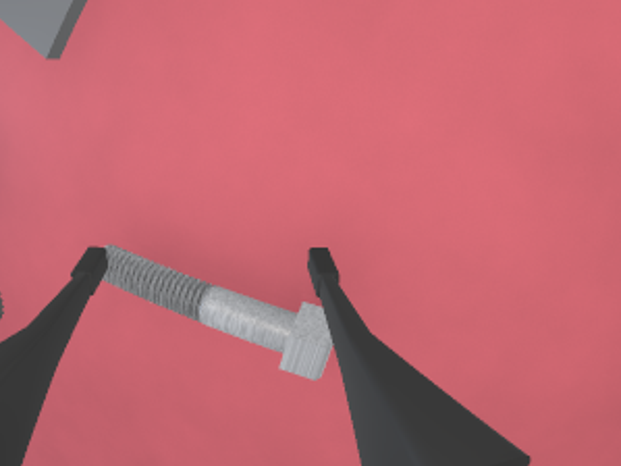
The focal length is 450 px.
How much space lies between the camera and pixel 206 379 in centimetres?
19.5

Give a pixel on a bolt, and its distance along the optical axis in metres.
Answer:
(227, 311), 0.158 metres

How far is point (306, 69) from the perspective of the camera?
0.14 m

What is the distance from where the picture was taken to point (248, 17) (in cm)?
14.1

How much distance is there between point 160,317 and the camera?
0.622 feet

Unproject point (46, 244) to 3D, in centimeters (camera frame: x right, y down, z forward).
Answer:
(-12.6, 1.0, 19.4)

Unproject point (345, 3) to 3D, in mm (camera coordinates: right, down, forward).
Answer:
(14, -74, 134)

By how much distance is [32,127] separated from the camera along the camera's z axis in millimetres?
175

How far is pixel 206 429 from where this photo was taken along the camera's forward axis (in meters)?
0.21

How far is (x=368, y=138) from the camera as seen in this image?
0.483ft

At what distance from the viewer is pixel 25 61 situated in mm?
165
